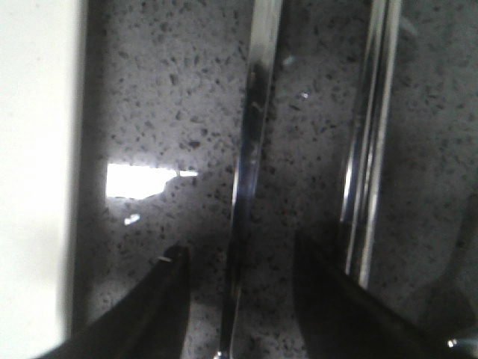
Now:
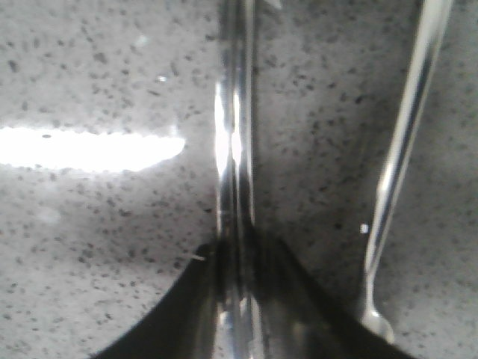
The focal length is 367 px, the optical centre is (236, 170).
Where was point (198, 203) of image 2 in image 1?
[325, 213]
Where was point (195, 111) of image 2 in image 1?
[330, 125]
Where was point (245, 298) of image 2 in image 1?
hidden
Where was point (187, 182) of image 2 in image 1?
[316, 193]
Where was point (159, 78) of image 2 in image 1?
[301, 94]
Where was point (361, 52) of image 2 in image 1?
out of view
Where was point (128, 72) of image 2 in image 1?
[274, 88]
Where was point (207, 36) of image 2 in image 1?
[348, 57]
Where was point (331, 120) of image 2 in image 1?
[459, 139]
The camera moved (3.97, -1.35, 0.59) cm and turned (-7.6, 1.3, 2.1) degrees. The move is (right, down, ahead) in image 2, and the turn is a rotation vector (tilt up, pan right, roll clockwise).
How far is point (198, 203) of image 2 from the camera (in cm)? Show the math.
Match in image 1: (325, 213)
Lens distortion: small
Without the rotation = (325, 213) rotated by (7.6, -1.3, -2.1) degrees = (316, 161)
Disparity in x = 316 − 198 = 118 px
Pixels from centre = 316 − 236 = 80 px
Depth = (focal length × move right − pixels from centre × move ahead) / disparity = (367 × 3.97 − 80 × 0.59) / 118 = (1456.99 − 47.2) / 118 = 1409.79 / 118 = 11.9 cm
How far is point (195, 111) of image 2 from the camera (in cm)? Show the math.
Match in image 1: (330, 125)
Lens distortion: small
Without the rotation = (330, 125) rotated by (7.6, -1.3, -2.1) degrees = (321, 71)
Disparity in x = 321 − 195 = 126 px
Pixels from centre = 321 − 236 = 85 px
Depth = (focal length × move right − pixels from centre × move ahead) / disparity = (367 × 3.97 − 85 × 0.59) / 126 = (1456.99 − 50.15) / 126 = 1406.84 / 126 = 11.2 cm
